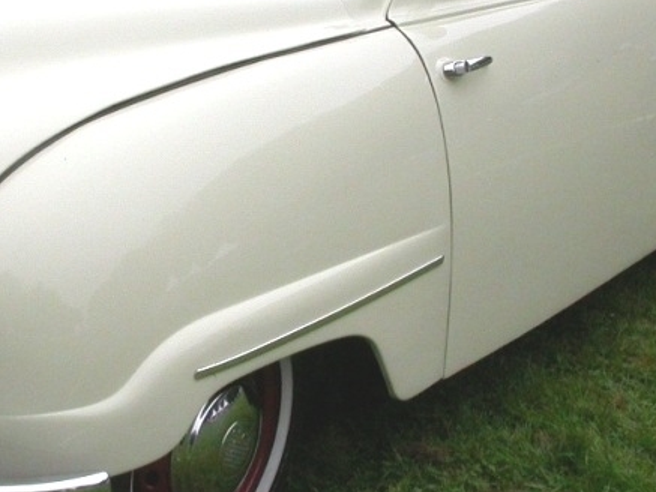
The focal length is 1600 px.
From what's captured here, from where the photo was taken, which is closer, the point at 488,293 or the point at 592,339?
the point at 488,293

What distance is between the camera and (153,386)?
277cm

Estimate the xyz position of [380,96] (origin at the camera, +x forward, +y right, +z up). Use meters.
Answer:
(3.39, 0.11, 0.31)

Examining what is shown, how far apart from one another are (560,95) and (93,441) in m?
1.73

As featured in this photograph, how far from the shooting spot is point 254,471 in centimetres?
342

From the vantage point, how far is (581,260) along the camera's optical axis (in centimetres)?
416

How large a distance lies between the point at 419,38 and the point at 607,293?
5.82 feet

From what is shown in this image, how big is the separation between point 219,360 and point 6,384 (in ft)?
1.35

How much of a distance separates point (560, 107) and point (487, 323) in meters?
0.59

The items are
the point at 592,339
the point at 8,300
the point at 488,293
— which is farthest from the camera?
the point at 592,339

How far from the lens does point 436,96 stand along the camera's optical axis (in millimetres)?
3544

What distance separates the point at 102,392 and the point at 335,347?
884 mm

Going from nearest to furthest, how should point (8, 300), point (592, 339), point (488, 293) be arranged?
point (8, 300) → point (488, 293) → point (592, 339)

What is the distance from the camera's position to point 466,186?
358 cm

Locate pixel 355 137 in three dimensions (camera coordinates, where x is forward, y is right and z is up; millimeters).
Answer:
(3281, 54, 222)

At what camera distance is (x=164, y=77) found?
10.0 ft

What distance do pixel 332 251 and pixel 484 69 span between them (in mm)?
760

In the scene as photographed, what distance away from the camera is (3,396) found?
2.67 m

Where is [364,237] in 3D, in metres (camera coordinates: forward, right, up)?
(3.27, 0.07, 0.02)

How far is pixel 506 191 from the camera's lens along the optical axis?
373cm

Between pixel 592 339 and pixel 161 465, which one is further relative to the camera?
pixel 592 339

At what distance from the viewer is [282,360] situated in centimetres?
332

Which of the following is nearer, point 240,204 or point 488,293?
point 240,204
